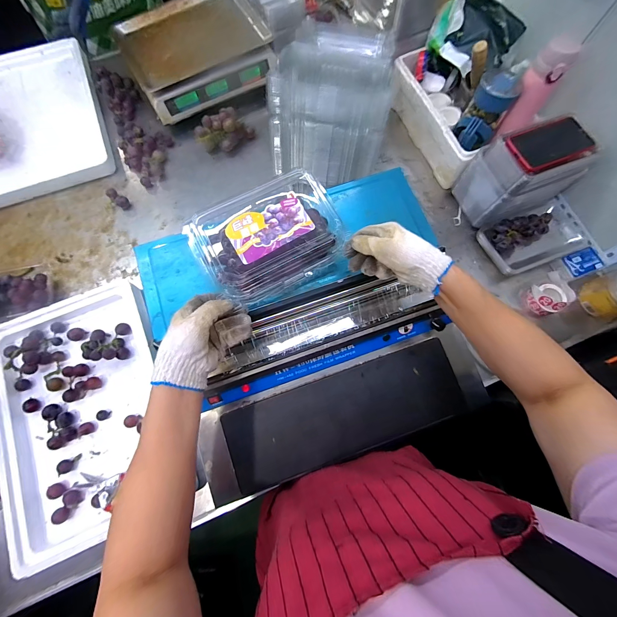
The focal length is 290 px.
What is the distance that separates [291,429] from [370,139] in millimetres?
534

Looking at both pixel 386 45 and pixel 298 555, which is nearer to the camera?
pixel 298 555

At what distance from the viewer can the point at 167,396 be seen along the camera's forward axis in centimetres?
31.4

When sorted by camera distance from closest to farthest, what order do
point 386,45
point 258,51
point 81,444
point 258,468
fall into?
1. point 258,468
2. point 81,444
3. point 386,45
4. point 258,51

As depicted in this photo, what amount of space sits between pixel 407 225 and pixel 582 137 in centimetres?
40.7

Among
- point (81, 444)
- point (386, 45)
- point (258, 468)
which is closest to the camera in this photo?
point (258, 468)

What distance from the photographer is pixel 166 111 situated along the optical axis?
28.24 inches

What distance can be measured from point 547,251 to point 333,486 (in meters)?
0.703

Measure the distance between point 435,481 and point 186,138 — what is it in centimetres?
89.0

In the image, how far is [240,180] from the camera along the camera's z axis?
0.742 m

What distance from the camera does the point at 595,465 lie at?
0.757 feet

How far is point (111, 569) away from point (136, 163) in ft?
2.650

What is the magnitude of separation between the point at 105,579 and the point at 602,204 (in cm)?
101.0

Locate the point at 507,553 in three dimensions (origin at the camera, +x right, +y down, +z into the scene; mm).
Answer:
(139, 171, 201)

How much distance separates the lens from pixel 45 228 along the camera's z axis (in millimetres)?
694

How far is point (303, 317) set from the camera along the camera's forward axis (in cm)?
45.1

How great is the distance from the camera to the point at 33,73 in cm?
79.7

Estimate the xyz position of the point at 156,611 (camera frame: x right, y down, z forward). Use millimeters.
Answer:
(-137, 272, 258)

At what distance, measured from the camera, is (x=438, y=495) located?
26.6 cm

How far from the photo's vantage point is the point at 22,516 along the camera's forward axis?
0.509m

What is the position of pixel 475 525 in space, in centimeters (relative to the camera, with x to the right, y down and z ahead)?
(13.4, 17.4, 23.0)

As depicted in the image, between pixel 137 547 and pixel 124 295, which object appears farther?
pixel 124 295

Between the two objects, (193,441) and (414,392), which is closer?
(193,441)
